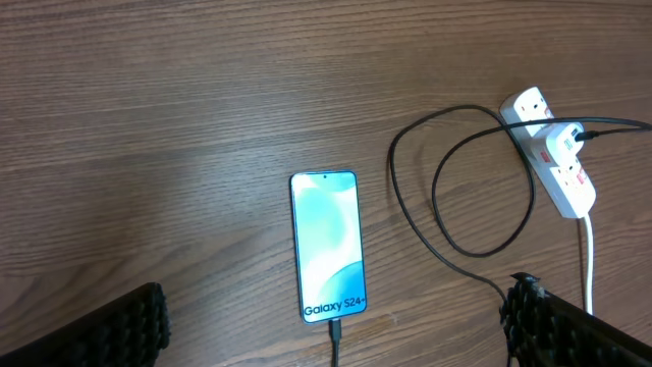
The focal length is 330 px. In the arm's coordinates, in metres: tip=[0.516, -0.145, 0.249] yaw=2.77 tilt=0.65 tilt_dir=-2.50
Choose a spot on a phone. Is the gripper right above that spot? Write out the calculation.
Phone: at (336, 297)
Spot straight below the gripper: (230, 237)
Gap right in the picture ≈ 0.113 m
Gap up in the picture ≈ -0.066 m
Picture right, in the arm's axes = (cos(yaw), sin(yaw)) = (cos(2.77), sin(2.77)) = (-0.932, 0.363)
Picture up, in the arm's axes = (-sin(yaw), cos(yaw)) = (-0.363, -0.932)
Move = gap right × picture right + gap up × picture up = 0.113 × (-0.932, 0.363) + (-0.066) × (-0.363, -0.932) = (-0.081, 0.103) m
New position = tip + move = (0.516, -0.145) + (-0.081, 0.103) = (0.435, -0.042) m
Distance to move = √((-0.081)² + 0.103²) = 0.131 m
Lined up (within 0.02 m)? 0.131 ≥ 0.02, so no
